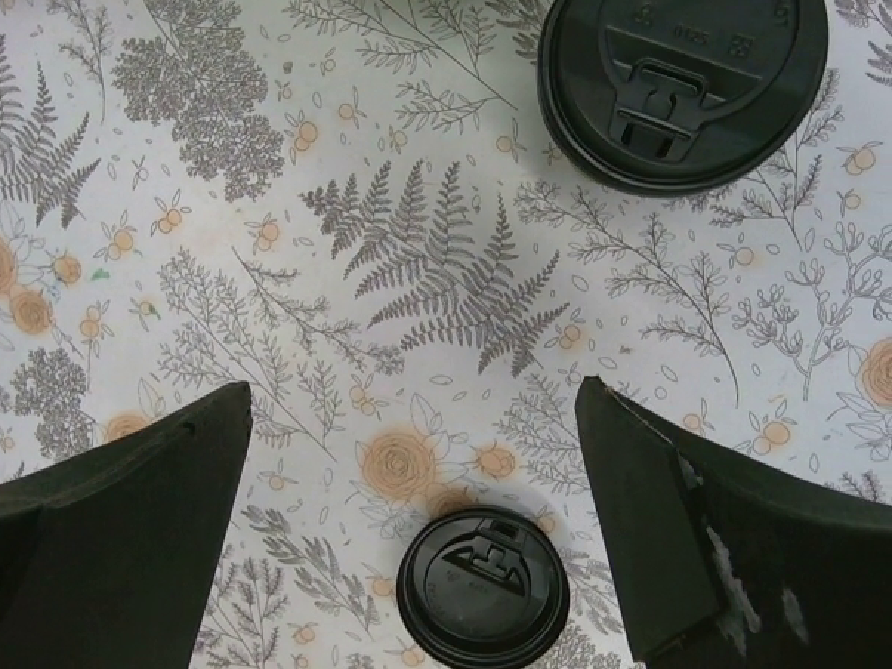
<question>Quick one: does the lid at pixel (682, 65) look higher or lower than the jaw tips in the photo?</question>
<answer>Higher.</answer>
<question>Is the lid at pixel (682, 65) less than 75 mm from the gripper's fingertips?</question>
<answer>No.</answer>
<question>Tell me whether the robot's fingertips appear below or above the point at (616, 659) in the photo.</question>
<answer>Above.</answer>
